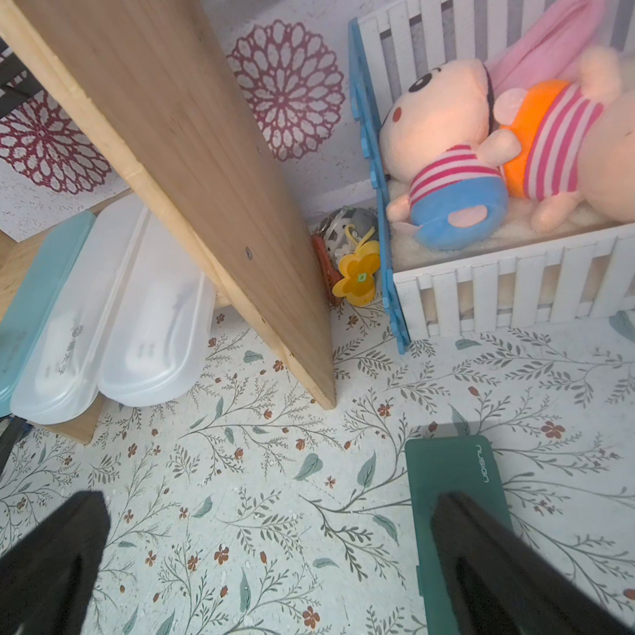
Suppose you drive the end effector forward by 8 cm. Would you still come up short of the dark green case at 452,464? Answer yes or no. yes
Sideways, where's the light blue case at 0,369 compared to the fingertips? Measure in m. 0.228 to the left
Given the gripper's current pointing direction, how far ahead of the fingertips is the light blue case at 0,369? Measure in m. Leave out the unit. 0.182
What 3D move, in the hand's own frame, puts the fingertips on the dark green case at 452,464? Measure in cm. 15.3 to the right / 15.5 down / 15.4 forward
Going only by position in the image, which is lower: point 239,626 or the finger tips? point 239,626
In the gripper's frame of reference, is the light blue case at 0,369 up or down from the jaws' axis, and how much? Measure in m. 0.086 down
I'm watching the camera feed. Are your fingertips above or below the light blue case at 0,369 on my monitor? below
